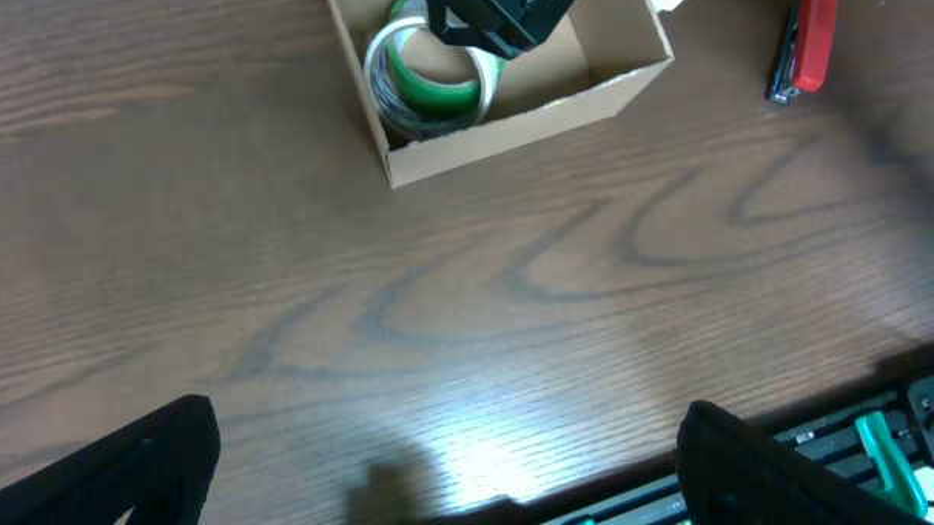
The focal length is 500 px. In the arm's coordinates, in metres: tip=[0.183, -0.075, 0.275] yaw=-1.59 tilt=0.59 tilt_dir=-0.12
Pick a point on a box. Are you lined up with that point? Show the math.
Box: pixel (617, 25)
Going straight down, the gripper lands at: (416, 343)
Offset right in the image ~ 0.140 m
Offset up in the image ~ 0.228 m
Image right, in the arm's axes = (cos(yaw), sin(yaw)) = (cos(-1.59), sin(-1.59)) = (-0.019, -1.000)
Image up, in the arm's axes = (-sin(yaw), cos(yaw)) = (1.000, -0.019)
Move = offset right * image right + offset up * image up = 0.140 * (-0.019, -1.000) + 0.228 * (1.000, -0.019) = (0.225, -0.144) m
New position = tip + move = (0.183, -0.075) + (0.225, -0.144) = (0.408, -0.219) m
Distance to move = sqrt(0.225**2 + (-0.144)**2) = 0.267 m
Lined up (within 0.02 m)? 0.267 >= 0.02, so no
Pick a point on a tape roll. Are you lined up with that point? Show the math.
Tape roll: pixel (443, 100)
Going straight down, the gripper lands at: (416, 343)
Offset right in the image ~ 0.017 m
Offset up in the image ~ 0.178 m
Image right, in the arm's axes = (cos(yaw), sin(yaw)) = (cos(-1.59), sin(-1.59)) = (-0.019, -1.000)
Image up, in the arm's axes = (-sin(yaw), cos(yaw)) = (1.000, -0.019)
Move = offset right * image right + offset up * image up = 0.017 * (-0.019, -1.000) + 0.178 * (1.000, -0.019) = (0.178, -0.020) m
New position = tip + move = (0.183, -0.075) + (0.178, -0.020) = (0.361, -0.095) m
Distance to move = sqrt(0.178**2 + (-0.020)**2) = 0.179 m
Lined up (within 0.02 m)? 0.179 >= 0.02, so no
